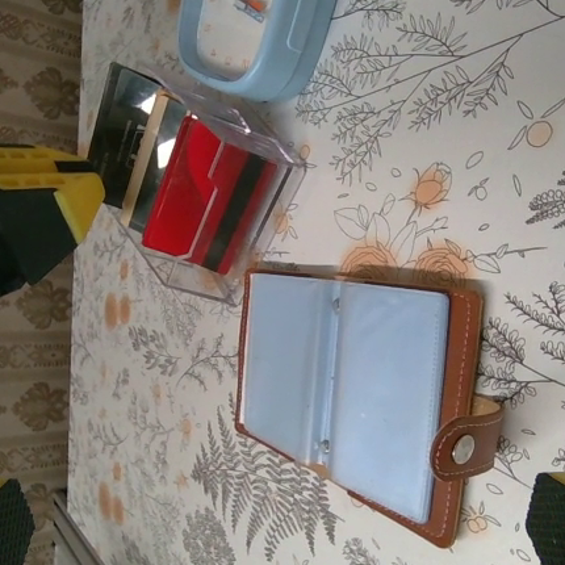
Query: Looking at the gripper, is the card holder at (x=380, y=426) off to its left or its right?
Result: right
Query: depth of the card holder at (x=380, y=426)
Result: ~22.4cm
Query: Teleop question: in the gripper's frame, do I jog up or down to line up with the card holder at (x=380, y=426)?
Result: down
